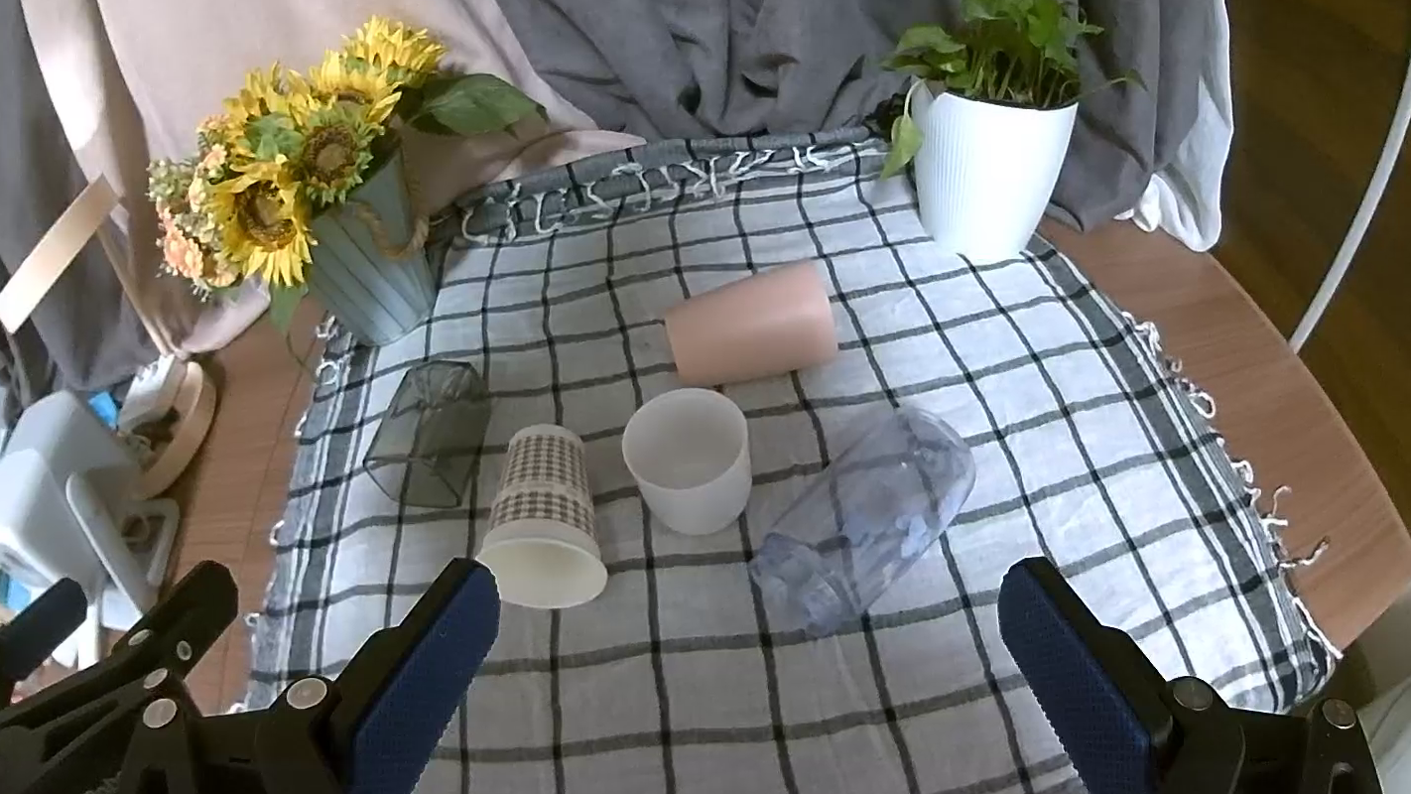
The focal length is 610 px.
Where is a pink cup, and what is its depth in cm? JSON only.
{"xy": [750, 327], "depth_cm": 40.2}
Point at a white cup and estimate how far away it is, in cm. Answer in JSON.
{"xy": [689, 461], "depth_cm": 32.5}
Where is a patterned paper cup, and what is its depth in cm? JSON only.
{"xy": [545, 515], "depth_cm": 30.9}
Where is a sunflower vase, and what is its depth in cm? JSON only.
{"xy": [366, 247], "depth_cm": 43.1}
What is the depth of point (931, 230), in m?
0.537
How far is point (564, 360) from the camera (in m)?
0.473
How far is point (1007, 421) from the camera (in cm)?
39.7
